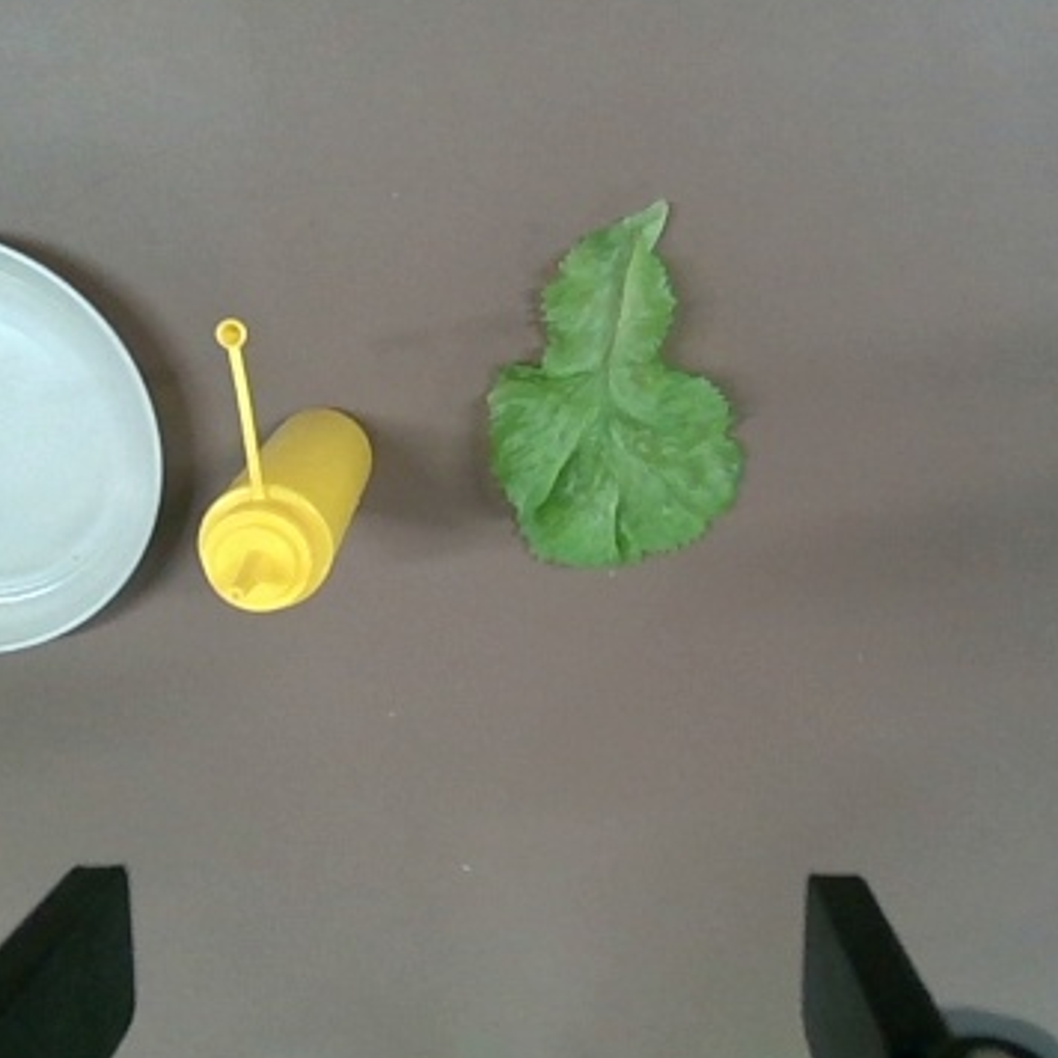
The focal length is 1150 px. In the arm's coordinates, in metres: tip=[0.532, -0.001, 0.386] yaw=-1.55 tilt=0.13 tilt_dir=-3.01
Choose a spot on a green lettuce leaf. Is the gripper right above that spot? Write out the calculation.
Green lettuce leaf: at (613, 402)
Spot straight below the gripper: (510, 420)
Error right in the picture ~ 0.047 m
Error up in the picture ~ 0.007 m
Picture right, in the arm's axes = (cos(yaw), sin(yaw)) = (cos(-1.55), sin(-1.55)) = (0.021, -1.000)
Picture up, in the arm's axes = (-sin(yaw), cos(yaw)) = (1.000, 0.021)
Move = error right * picture right + error up * picture up = 0.047 * (0.021, -1.000) + 0.007 * (1.000, 0.021) = (0.008, -0.047) m
Goal = tip + move = (0.532, -0.001) + (0.008, -0.047) = (0.540, -0.048) m
Length of the move = sqrt(0.008**2 + (-0.047)**2) = 0.048 m
Lined up (within 0.02 m)? 0.048 >= 0.02, so no
